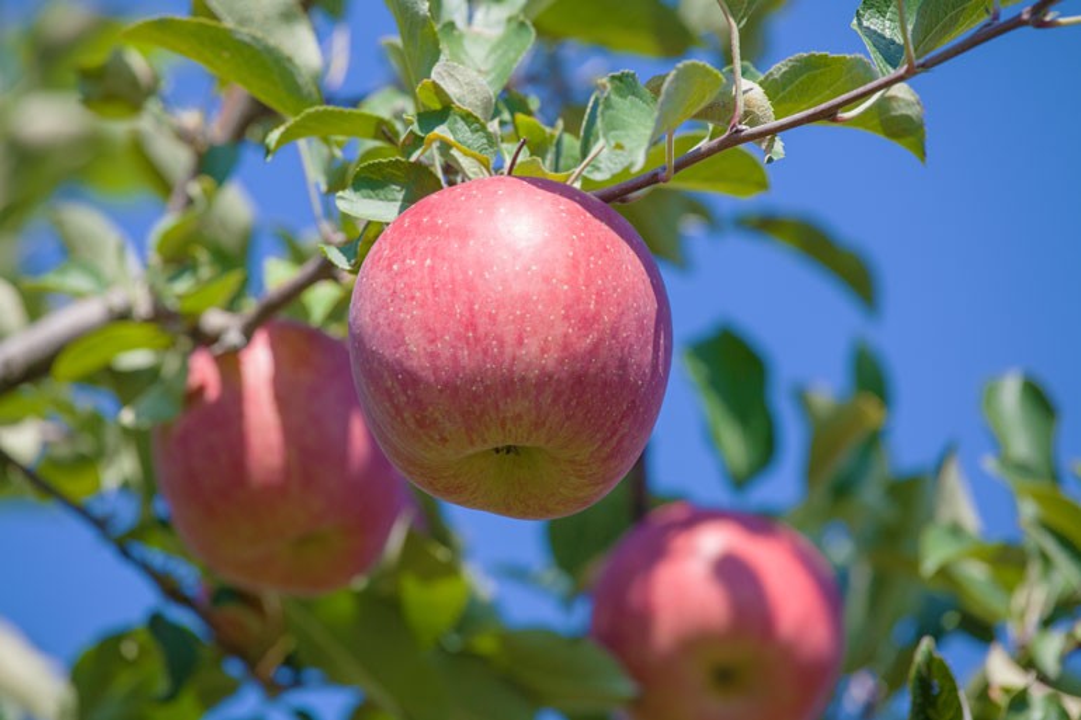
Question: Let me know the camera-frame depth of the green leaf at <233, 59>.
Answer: Approx. 0.60 m

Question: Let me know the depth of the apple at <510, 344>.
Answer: Approx. 0.50 m

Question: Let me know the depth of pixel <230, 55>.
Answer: Approx. 0.60 m

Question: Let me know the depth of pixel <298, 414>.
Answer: Approx. 0.70 m

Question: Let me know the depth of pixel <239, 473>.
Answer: Approx. 0.69 m

